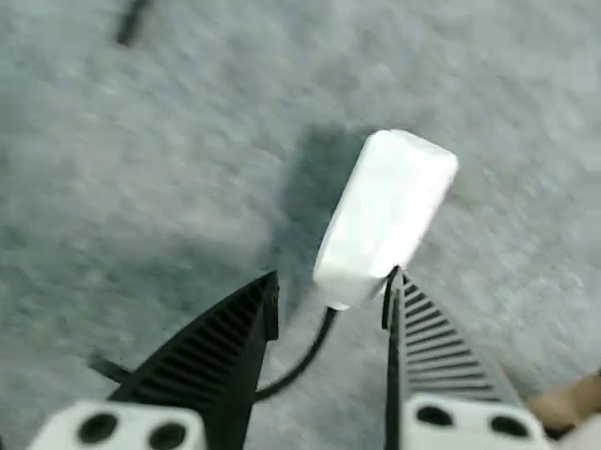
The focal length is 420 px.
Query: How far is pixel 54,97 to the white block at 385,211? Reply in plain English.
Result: 10.4 cm or so.
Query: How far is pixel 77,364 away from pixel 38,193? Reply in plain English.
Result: Around 7.4 cm, point to point.
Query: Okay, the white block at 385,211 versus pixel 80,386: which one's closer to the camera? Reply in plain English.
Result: That would be the white block at 385,211.
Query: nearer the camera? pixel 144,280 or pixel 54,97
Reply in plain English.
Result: Should be pixel 54,97.
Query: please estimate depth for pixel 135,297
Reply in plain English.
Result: Estimated at 15.7 cm.
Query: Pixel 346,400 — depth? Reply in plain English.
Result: Looks like 17.3 cm.
